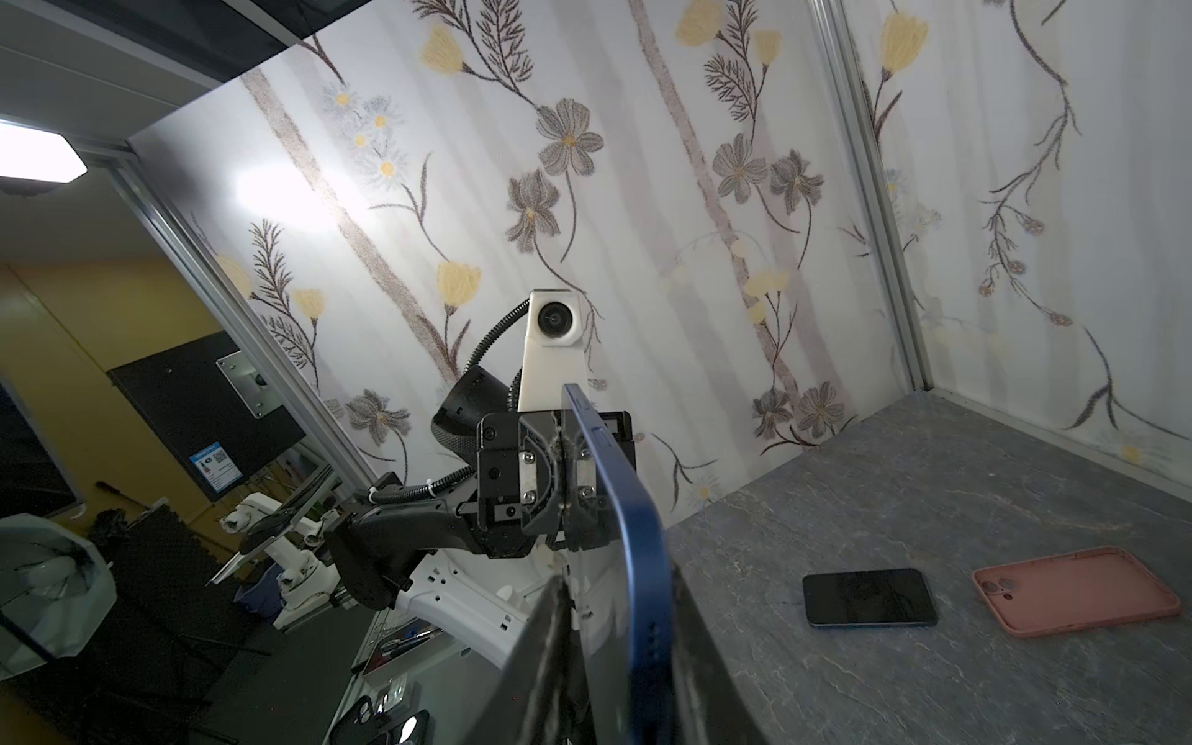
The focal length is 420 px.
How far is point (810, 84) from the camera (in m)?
0.706
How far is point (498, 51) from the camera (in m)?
0.641
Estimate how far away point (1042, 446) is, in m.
0.616
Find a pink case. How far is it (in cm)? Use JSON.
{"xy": [1078, 590], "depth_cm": 45.8}
